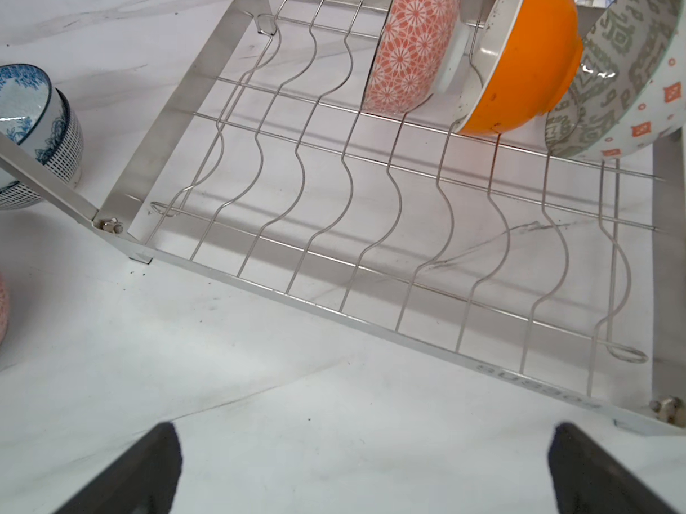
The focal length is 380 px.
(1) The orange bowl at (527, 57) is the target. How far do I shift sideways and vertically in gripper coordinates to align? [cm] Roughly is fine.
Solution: The gripper should go 10 centimetres to the right and 7 centimetres up.
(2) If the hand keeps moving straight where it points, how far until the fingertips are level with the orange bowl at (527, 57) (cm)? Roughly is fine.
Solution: 18 centimetres forward.
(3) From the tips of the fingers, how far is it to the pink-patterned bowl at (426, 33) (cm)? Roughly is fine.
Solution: 23 centimetres.
